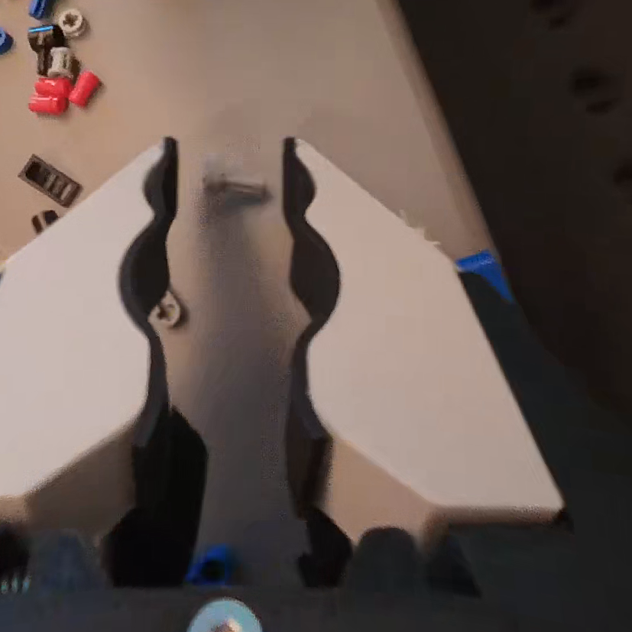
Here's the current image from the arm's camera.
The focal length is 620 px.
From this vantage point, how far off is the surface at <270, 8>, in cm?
16.1 cm
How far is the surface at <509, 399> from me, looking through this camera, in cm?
8.0 cm
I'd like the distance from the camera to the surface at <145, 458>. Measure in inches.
2.9 in
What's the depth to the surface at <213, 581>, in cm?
15.1 cm
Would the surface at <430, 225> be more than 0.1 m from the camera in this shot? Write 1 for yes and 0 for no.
1
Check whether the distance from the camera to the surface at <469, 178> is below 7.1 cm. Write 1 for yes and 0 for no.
0
